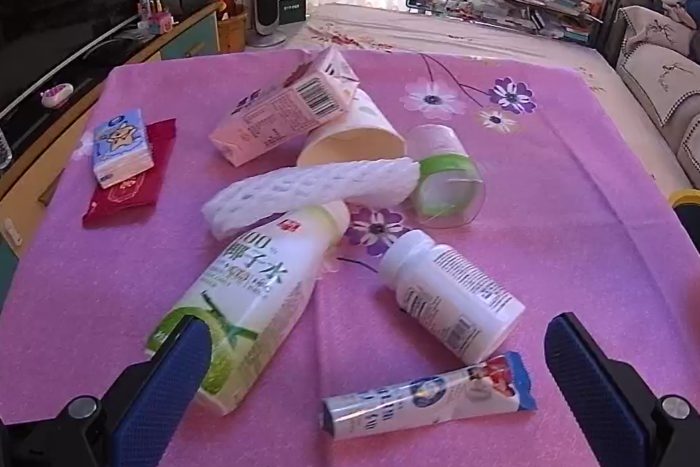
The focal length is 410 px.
(1) Tell me: the white pill bottle at 471,314 or the red packet at 140,191, which is nearer the camera? Use a full sentence.
Solution: Of the white pill bottle at 471,314 and the red packet at 140,191, the camera is closer to the white pill bottle.
(2) 3 inches: is the white pill bottle at 471,314 wider than that?
Solution: No
(3) Find the distance between the paper cup at 363,133 and the camera. Use a full sentence.
Solution: Seen from the camera, the paper cup at 363,133 lies at a depth of 11.3 inches.
(4) how far away is the red packet at 140,191 from the paper cup at 363,133
Use a full sentence.
Solution: A straight line from the paper cup at 363,133 to the red packet at 140,191 would be 7.6 inches long.
